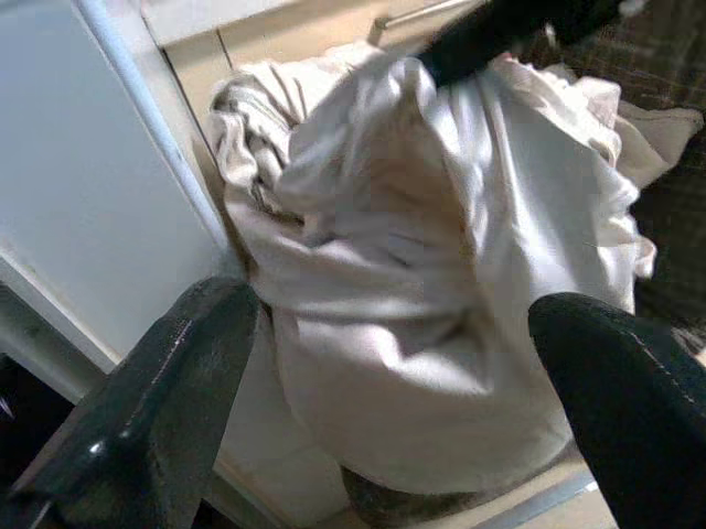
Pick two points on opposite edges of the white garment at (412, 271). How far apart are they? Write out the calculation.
Actual size ≈ 24.8 cm
Edges: (273, 307), (630, 217)
Size in pixels = √((630 − 273)² + (307 − 217)²) = 368 px
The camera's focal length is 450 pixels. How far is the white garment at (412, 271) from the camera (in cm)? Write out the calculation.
Distance from the camera = focal length × actual size / size in pixels = 450 × 24.8 / 368 = 30.3 cm
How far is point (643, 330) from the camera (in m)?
0.073
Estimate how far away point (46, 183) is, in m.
0.294
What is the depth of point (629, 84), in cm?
48.8
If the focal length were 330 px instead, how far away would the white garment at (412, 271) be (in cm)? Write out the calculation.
Distance from the camera = focal length × actual size / size in pixels = 330 × 24.8 / 368 = 22.2 cm
